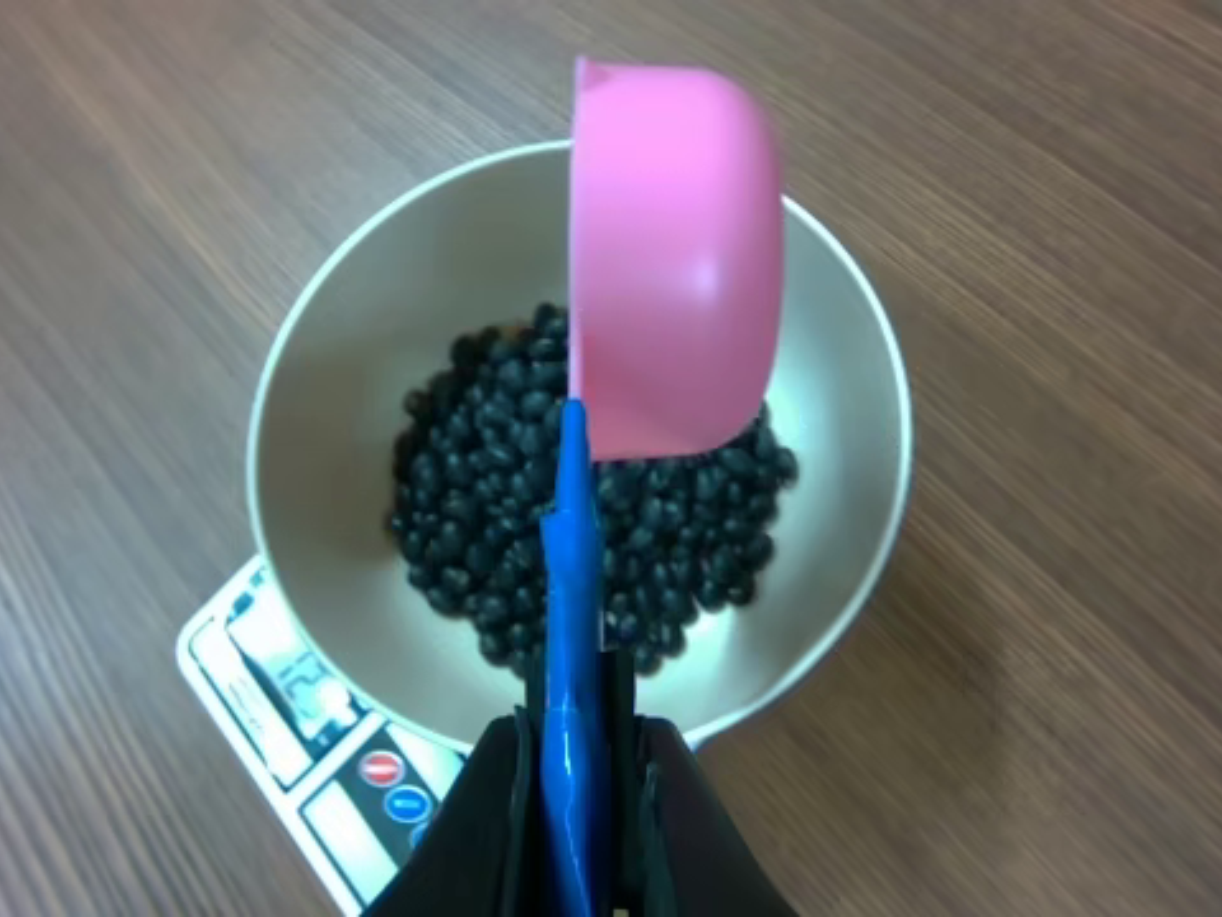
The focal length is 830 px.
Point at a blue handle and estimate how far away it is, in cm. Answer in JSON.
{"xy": [571, 533], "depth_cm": 9.5}
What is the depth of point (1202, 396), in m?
0.29
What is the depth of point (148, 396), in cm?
35.3
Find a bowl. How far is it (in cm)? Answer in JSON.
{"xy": [446, 268], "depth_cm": 25.8}
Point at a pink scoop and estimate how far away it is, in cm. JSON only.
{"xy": [678, 182], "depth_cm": 13.3}
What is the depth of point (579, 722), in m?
0.08
